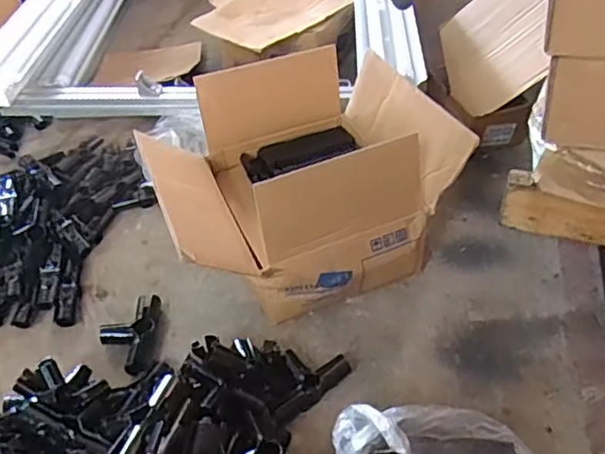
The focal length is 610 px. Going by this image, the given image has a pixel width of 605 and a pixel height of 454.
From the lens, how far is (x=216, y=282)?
1.043m

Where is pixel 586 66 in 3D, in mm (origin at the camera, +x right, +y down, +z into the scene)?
(364, -205, 778)

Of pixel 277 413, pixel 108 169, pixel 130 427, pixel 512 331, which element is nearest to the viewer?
pixel 130 427

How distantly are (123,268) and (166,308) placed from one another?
0.426 feet

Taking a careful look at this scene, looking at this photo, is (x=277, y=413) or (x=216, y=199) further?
(x=216, y=199)

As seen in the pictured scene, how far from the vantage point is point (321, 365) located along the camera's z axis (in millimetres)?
904

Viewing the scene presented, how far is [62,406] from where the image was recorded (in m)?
0.741

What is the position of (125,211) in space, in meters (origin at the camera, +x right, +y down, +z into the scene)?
(-0.344, -0.029, 1.181)

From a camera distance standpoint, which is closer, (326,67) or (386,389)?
(386,389)

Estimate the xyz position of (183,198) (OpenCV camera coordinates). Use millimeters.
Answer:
(-180, -44, 922)

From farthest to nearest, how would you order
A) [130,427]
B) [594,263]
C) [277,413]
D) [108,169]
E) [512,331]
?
1. [108,169]
2. [594,263]
3. [512,331]
4. [277,413]
5. [130,427]

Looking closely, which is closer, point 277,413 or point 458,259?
point 277,413

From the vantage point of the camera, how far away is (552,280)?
1036 millimetres

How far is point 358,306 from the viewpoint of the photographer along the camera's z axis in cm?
99.1

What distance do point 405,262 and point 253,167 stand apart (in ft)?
1.122

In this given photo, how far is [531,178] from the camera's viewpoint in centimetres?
96.1

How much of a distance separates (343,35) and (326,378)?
0.938 meters

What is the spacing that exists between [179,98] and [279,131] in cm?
25.1

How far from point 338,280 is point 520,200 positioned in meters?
0.334

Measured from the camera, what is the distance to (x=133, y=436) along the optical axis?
0.683m

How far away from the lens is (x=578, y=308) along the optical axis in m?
0.982

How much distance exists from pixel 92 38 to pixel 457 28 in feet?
3.029

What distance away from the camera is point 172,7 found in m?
2.011
